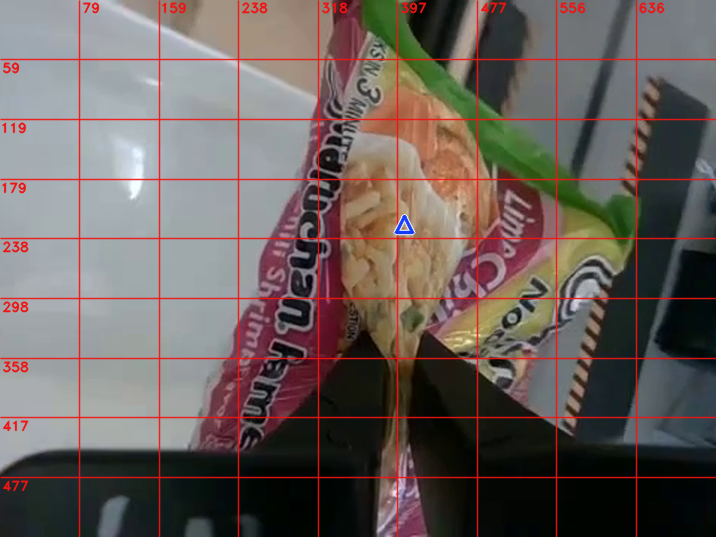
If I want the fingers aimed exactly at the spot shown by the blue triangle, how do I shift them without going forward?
right: 0.0 cm, then up: 3.2 cm
